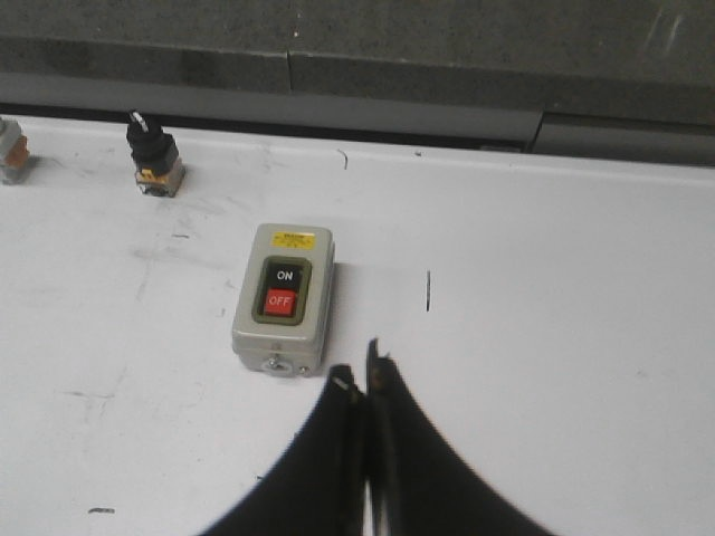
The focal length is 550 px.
camera to pixel 45,249 distance pls
(A) 5.7 inches (B) 17.4 inches (C) 12.0 inches (D) 8.2 inches

B

Estimate the distance from the camera to pixel 293,284.
(A) 14.2 inches (B) 10.1 inches

A

At what distance from the camera does pixel 390,346 appear?
(A) 15.5 inches (B) 26.1 inches

A

Give the 3D distance separating pixel 45,249 and pixel 390,346.
(A) 7.4 inches (B) 11.2 inches

B

Work out how far pixel 561,478 is from the camera's viewpoint.
(A) 13.4 inches (B) 1.8 inches (C) 6.8 inches (D) 3.5 inches

A

Distance of pixel 646,395 from the lens?
(A) 14.7 inches (B) 24.5 inches

A

How much is the distance from pixel 673,105 to pixel 293,284?
(A) 29.1 inches (B) 13.4 inches (C) 6.2 inches

B

